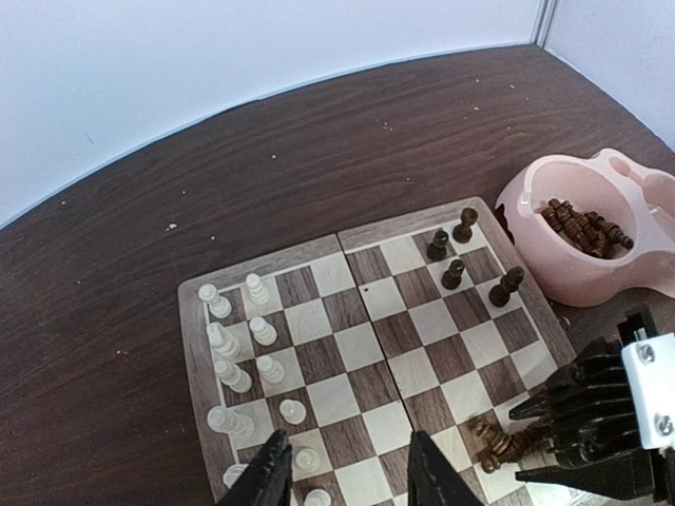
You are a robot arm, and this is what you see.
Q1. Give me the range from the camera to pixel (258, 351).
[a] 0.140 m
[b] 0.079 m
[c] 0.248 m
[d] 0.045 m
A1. c

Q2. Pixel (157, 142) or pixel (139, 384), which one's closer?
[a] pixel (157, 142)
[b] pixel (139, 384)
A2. b

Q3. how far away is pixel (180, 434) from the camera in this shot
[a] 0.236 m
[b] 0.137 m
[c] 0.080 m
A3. a

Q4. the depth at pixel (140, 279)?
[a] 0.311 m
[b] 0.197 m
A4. a

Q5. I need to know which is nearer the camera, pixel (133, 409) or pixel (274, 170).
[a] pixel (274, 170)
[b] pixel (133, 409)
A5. b

